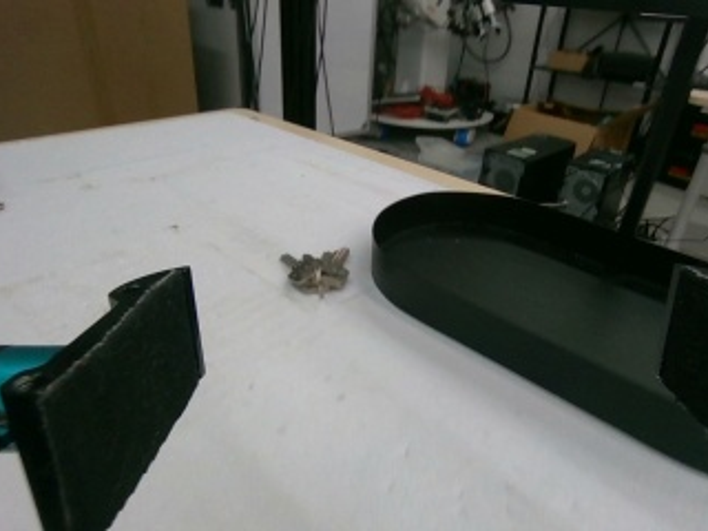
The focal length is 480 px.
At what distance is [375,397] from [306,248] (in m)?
0.15

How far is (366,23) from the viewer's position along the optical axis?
255.8 centimetres

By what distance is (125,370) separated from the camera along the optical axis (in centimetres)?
6.2

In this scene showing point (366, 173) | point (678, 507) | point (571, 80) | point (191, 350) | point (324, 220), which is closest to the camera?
point (191, 350)

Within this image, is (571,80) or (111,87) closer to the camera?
(111,87)

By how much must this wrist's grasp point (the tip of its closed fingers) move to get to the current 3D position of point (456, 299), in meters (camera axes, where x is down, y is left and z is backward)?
(0.012, -0.042, -0.148)

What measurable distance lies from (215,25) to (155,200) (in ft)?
6.27

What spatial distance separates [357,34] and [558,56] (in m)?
1.45

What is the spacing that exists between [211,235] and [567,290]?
263mm

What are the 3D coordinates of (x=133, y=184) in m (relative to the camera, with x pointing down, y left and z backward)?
(-0.075, 0.204, -0.456)

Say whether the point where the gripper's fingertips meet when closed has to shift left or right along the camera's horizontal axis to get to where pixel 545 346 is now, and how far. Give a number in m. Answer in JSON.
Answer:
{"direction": "right", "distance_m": 0.080}

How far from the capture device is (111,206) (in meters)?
0.41

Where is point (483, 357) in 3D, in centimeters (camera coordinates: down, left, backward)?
(5.0, -7.1, -26.2)

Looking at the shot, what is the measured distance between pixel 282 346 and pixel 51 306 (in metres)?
0.14

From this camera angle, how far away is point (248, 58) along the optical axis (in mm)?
1992

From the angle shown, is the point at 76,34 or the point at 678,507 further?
the point at 76,34

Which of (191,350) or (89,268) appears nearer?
(191,350)

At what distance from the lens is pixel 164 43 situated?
1.83m

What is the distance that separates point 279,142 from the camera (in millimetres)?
588

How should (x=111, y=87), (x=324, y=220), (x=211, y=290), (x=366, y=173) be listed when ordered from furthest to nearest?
(x=111, y=87)
(x=366, y=173)
(x=324, y=220)
(x=211, y=290)

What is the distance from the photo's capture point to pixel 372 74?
108.11 inches

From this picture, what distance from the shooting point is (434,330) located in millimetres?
280

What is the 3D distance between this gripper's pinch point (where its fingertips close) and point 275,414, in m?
0.14

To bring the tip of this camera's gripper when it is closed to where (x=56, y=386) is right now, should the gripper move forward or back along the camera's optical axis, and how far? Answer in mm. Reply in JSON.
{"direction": "back", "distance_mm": 63}

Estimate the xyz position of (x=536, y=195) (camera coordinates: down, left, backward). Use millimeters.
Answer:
(-247, -647, -1673)

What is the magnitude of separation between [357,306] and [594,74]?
319.8 cm

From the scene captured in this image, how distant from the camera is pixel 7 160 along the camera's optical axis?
500 mm
